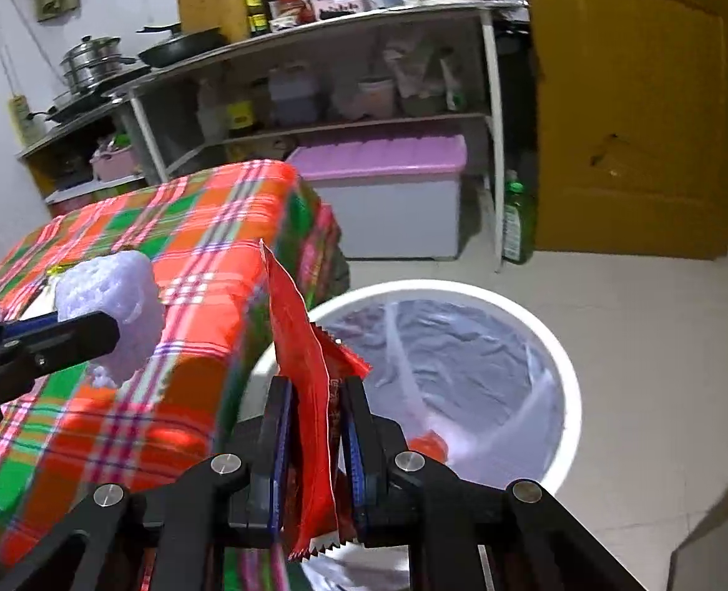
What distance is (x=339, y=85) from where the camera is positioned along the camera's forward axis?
3.705 feet

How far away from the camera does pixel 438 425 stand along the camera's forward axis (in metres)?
0.43

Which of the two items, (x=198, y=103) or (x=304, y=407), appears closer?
(x=304, y=407)

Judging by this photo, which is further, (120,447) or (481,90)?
(481,90)

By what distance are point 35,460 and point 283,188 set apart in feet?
1.38

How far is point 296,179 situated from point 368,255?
67.0 cm

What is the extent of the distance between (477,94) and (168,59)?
3.213 feet

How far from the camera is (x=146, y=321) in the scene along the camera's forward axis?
153 mm

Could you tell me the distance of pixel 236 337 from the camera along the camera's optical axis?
27.8cm

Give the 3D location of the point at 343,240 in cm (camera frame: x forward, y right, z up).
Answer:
(115.5, -6.0, 16.6)

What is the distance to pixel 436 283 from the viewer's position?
34.5 centimetres

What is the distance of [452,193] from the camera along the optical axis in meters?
0.98

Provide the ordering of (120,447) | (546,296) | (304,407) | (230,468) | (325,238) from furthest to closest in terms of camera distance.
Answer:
1. (546,296)
2. (325,238)
3. (120,447)
4. (304,407)
5. (230,468)

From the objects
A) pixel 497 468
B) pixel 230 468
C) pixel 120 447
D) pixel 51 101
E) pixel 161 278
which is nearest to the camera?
pixel 230 468

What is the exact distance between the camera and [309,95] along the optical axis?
43.84 inches

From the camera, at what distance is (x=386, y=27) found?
1.06 metres

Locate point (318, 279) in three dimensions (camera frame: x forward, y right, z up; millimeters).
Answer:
(479, -57, 20)

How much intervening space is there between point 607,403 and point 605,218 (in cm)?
56.9

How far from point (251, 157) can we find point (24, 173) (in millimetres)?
1006

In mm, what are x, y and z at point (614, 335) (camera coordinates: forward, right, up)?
(831, 647, -100)

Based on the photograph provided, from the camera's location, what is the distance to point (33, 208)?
1.15 m

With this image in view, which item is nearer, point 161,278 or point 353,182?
point 161,278
